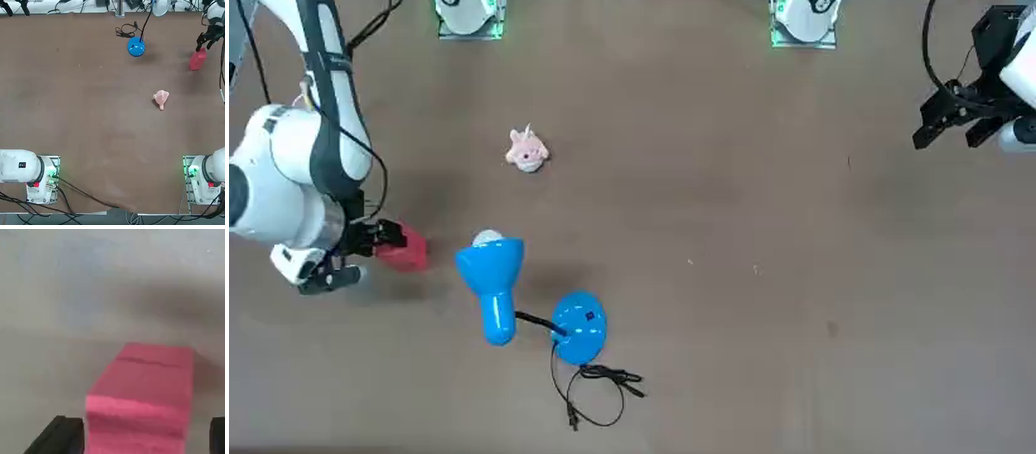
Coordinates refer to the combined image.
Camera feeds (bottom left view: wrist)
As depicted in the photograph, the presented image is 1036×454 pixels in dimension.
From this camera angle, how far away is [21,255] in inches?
11.24

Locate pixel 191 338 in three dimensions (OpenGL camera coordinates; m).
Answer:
(0.073, 0.002, -0.267)

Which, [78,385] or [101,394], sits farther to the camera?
[78,385]

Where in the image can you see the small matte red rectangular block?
(141, 416)

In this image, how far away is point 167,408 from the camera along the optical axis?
15.7cm

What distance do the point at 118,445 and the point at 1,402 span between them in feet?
0.663

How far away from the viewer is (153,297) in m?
0.266

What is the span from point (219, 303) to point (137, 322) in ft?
0.253

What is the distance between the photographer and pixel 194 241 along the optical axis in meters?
0.245

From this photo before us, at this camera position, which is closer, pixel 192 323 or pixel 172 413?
pixel 172 413

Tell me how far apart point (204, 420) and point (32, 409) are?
6.93 inches

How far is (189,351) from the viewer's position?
0.861ft

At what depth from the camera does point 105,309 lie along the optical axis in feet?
0.918

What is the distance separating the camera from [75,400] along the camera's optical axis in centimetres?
31.2

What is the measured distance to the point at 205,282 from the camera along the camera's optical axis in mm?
251

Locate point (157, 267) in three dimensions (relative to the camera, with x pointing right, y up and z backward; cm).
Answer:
(4.0, 6.6, -25.8)

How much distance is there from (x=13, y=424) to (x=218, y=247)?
27.2 cm

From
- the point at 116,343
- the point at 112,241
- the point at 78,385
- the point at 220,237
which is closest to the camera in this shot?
the point at 220,237
